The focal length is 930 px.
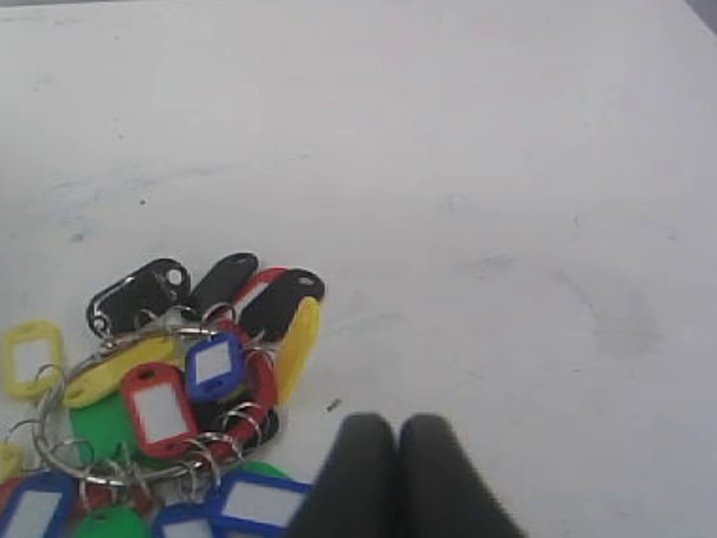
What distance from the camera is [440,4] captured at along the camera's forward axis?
0.669 meters

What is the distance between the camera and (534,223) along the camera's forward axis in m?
0.443

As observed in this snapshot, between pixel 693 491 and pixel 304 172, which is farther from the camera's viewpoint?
pixel 304 172

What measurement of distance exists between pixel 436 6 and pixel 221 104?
19.8 centimetres

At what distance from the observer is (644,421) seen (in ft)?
1.118

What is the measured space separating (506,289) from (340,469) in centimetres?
31.0

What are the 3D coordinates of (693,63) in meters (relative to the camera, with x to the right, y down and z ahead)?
(0.209, -0.128, 0.575)

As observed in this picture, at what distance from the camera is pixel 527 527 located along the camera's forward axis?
0.307m

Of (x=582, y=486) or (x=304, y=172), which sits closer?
(x=582, y=486)

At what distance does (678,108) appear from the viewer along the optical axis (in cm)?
52.9

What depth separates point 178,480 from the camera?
317 mm

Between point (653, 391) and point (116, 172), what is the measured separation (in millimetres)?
299

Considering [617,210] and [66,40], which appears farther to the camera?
[66,40]

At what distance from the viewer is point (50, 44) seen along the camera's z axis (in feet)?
2.103

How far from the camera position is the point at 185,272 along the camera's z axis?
392mm

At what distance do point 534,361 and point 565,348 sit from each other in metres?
0.015

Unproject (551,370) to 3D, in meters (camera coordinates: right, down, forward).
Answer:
(0.076, 0.040, 0.363)

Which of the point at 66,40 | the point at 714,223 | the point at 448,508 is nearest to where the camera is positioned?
the point at 448,508

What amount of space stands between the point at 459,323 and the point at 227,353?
0.328 ft

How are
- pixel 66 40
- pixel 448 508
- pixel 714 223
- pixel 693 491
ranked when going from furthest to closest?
1. pixel 66 40
2. pixel 714 223
3. pixel 693 491
4. pixel 448 508

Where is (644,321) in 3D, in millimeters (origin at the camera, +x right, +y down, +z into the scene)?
(118, 22, 384)

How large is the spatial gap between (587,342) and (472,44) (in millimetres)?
297

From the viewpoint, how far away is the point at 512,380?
0.360m
